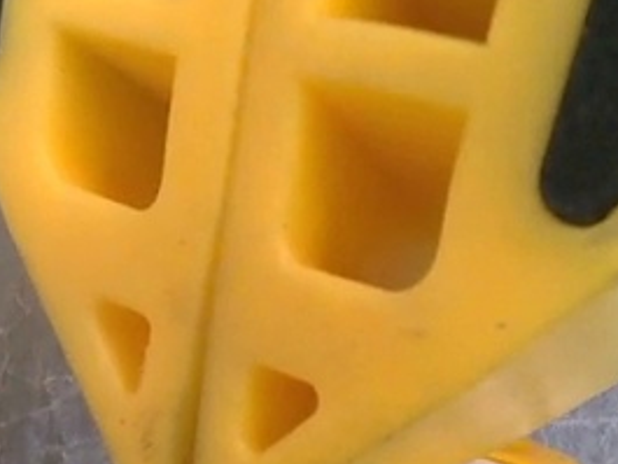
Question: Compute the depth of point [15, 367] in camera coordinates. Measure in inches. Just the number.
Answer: 9.8

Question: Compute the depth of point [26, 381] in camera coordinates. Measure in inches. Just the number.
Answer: 9.7

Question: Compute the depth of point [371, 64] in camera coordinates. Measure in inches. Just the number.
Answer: 2.0

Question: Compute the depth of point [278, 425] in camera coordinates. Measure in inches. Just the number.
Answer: 2.4

